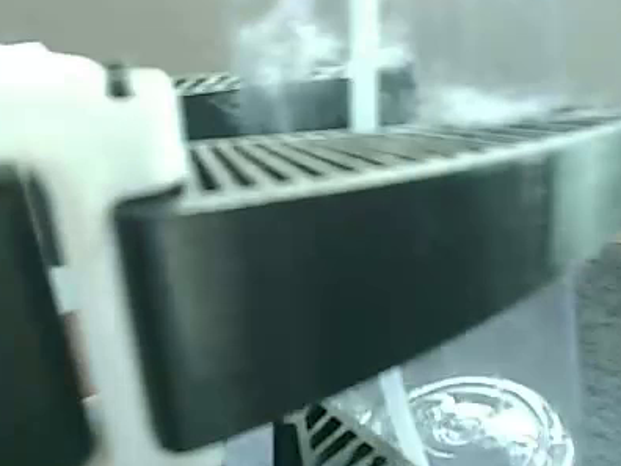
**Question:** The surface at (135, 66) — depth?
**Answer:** 556mm

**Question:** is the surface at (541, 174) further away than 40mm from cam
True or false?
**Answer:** true

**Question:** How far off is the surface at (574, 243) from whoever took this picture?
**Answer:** 73mm

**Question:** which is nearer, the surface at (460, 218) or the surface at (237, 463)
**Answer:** the surface at (460, 218)

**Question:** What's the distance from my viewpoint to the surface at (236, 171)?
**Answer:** 66mm

